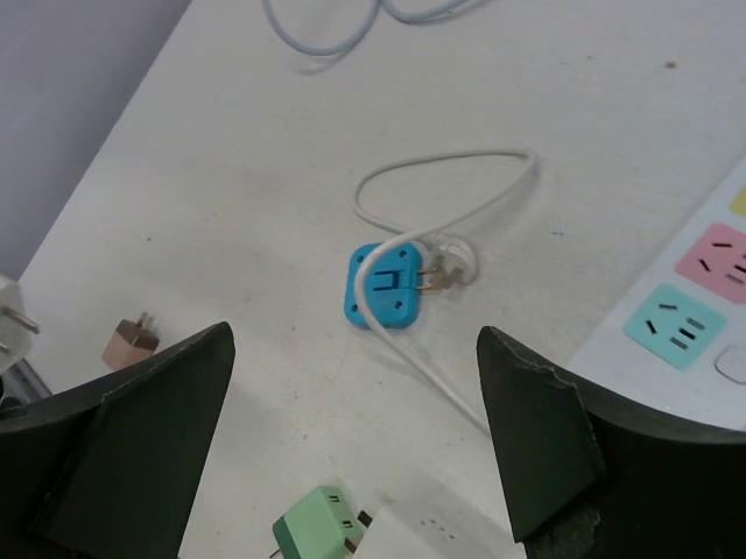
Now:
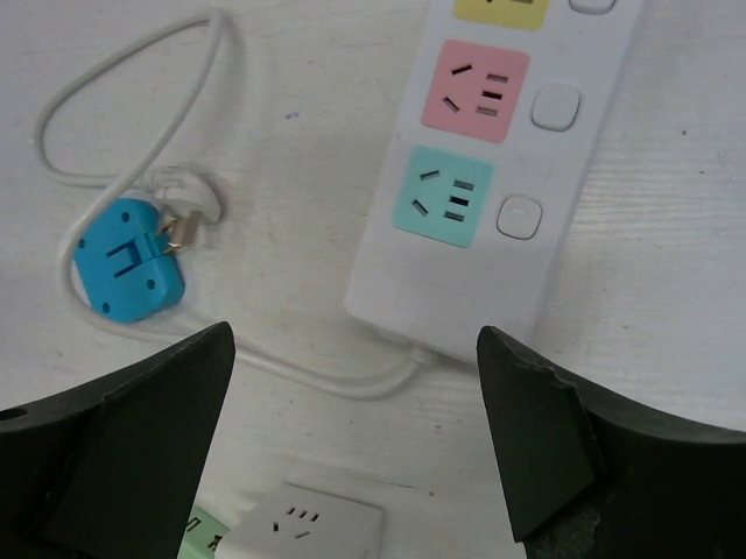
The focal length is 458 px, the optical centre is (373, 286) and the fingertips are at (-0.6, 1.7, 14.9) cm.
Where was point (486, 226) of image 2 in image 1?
[705, 360]
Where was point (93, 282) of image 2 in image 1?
[354, 287]
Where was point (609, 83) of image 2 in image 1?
out of view
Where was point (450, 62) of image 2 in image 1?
[713, 237]
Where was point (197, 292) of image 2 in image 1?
[424, 326]
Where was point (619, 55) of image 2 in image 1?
out of view
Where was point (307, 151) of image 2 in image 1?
[558, 261]
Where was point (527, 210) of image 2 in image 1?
out of view
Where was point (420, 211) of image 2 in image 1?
[650, 329]
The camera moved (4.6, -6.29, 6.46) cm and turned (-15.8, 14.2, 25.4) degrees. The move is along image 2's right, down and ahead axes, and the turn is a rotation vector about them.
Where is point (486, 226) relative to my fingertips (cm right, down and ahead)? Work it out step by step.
Same point in image 1: (705, 360)
Lens distortion: small
Without the rotation = (705, 360) rotated by (15.8, -14.2, -25.4) degrees = (539, 123)
Shift in y = 123 − 226 = -103 px
Pixels from centre = 123 − 286 = -163 px
Depth = (focal length × move down − pixels from centre × move ahead) / shift = (458 × (-6.29) − (-163) × 6.46) / (-103) = (-2880.82 − (-1052.98)) / (-103) = -1827.84 / (-103) = 17.7 cm
Right of the camera = (x − centre x) × depth / focal length = (486 − 373) × 17.7 / 458 = 4.4 cm
Down from the camera = (y − centre y) × depth / focal length = (226 − 286) × 17.7 / 458 = -2.3 cm
From the fingertips = (right, down, depth) − fingertips = (4.4, -2.3, 17.7) − (-0.6, 1.7, 14.9) = (5.0, -4.0, 2.8) cm
Would closing now pinch that exact spot? no
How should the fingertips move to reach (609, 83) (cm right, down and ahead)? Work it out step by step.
Same point in image 1: out of view, so can't triangulate
Estimated depth ≈ 16.1 cm
Right of the camera = (x − centre x) × depth / focal length = (609 − 373) × 16.1 / 458 = 8.3 cm
Down from the camera = (y − centre y) × depth / focal length = (83 − 286) × 16.1 / 458 = -7.1 cm
From the fingertips = (right, down, depth) − fingertips = (8.3, -7.1, 16.1) − (-0.6, 1.7, 14.9) = (8.9, -8.8, 1.2) cm
Would closing now pinch that exact spot? no
